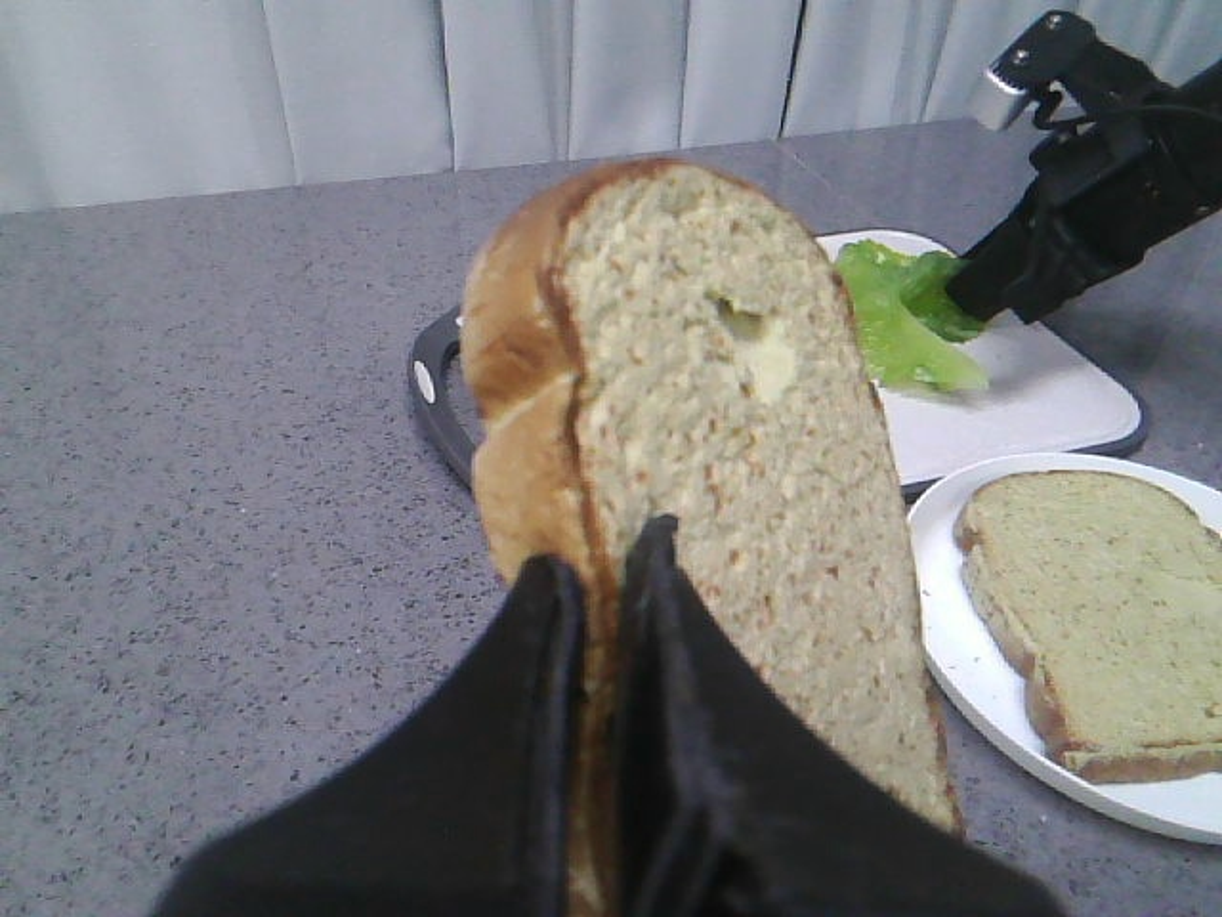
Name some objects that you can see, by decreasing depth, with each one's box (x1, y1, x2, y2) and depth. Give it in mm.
- white cutting board: [819, 229, 1142, 489]; 492 mm
- white round plate: [909, 453, 1222, 844]; 356 mm

